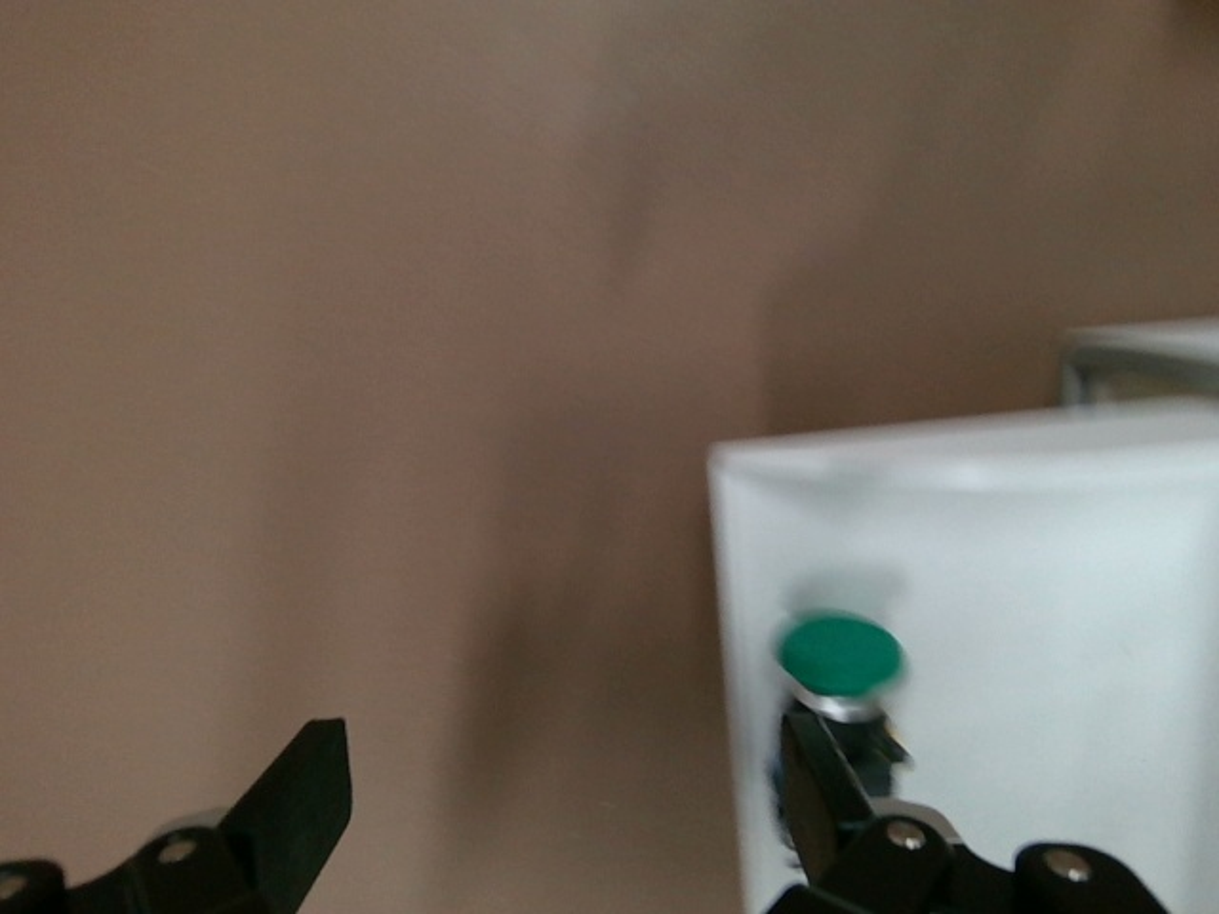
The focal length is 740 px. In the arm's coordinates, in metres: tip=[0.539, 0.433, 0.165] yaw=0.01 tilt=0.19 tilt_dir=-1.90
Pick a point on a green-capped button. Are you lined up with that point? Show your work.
Green-capped button: pixel (840, 655)
Spot straight below the gripper: (608, 488)
Gap right in the image ~ 0.079 m
Gap up in the image ~ -0.022 m
Image right, in the arm's axes = (cos(yaw), sin(yaw)) = (cos(0.01), sin(0.01)) = (1.000, 0.010)
Image up, in the arm's axes = (-sin(yaw), cos(yaw)) = (-0.010, 1.000)
Move = gap right * image right + gap up * image up = 0.079 * (1.000, 0.010) + (-0.022) * (-0.010, 1.000) = (0.079, -0.021) m
Target = tip + move = (0.539, 0.433) + (0.079, -0.021) = (0.618, 0.412) m
Distance to move = sqrt(0.079**2 + (-0.021)**2) = 0.082 m
Lined up (within 0.02 m)? 0.082 >= 0.02, so no
